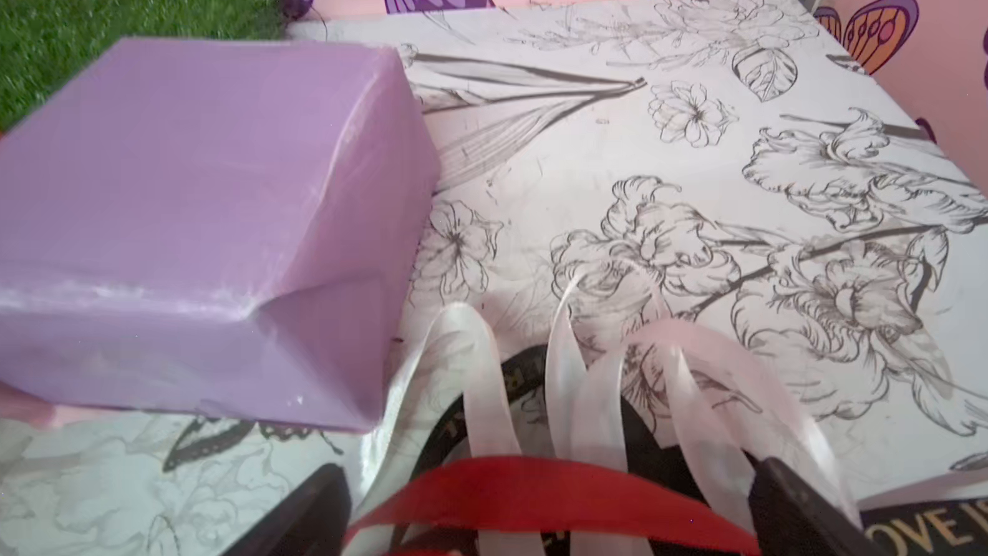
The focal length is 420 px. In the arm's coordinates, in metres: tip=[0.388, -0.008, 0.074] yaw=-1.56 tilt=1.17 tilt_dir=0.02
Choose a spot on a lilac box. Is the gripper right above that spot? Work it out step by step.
Lilac box: at (174, 218)
Going straight down, the gripper lands at: (553, 521)
Error right in the picture ≈ -0.112 m
Error up in the picture ≈ 0.063 m
Picture right, in the arm's axes = (cos(yaw), sin(yaw)) = (cos(-1.56), sin(-1.56)) = (0.011, -1.000)
Picture up, in the arm's axes = (-sin(yaw), cos(yaw)) = (1.000, 0.011)
Move = error right × picture right + error up × picture up = -0.112 × (0.011, -1.000) + 0.063 × (1.000, 0.011) = (0.062, 0.113) m
Target = tip + move = (0.388, -0.008) + (0.062, 0.113) = (0.450, 0.105) m
Length of the move = √(0.062² + 0.113²) = 0.129 m
Lined up (within 0.02 m)? 0.129 ≥ 0.02, so no
